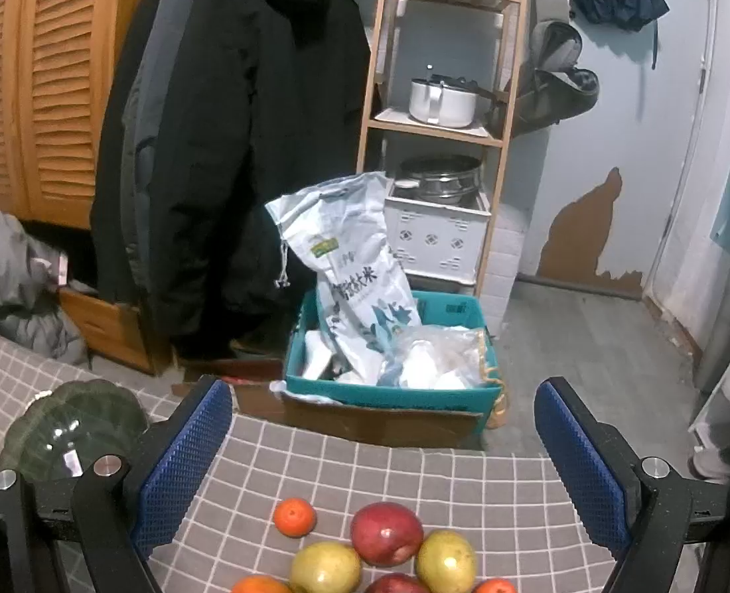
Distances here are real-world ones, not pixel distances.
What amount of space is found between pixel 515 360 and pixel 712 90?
143.6 cm

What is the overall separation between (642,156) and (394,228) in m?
1.30

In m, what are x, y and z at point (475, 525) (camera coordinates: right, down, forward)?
(0.127, 0.275, 0.421)

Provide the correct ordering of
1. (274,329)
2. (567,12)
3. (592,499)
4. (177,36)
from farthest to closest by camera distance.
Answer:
1. (274,329)
2. (567,12)
3. (177,36)
4. (592,499)

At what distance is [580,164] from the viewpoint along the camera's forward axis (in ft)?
4.73

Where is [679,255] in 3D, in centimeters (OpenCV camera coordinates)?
(139.7, -16.1, 142.6)

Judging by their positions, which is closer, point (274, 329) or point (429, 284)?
point (429, 284)

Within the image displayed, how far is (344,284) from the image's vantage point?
66.3cm

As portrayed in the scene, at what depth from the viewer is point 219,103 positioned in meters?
0.60

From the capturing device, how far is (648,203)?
4.776 ft

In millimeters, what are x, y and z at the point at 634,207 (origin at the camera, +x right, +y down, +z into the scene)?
(1177, -374, 1479)

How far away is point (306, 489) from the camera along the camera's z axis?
451mm

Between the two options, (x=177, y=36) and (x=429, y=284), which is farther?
(x=429, y=284)

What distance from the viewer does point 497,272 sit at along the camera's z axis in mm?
1228

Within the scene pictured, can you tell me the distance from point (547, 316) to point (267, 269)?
119.6 cm

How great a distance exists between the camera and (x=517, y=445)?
0.98 meters

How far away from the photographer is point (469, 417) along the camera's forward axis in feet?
2.17

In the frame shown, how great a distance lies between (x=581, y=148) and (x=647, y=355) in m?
0.87

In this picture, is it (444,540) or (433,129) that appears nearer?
(444,540)

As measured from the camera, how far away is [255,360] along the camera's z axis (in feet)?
3.10

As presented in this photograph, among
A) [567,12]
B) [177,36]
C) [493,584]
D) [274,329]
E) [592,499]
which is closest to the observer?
[592,499]

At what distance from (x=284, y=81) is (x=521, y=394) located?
3.419 feet

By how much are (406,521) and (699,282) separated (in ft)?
5.55
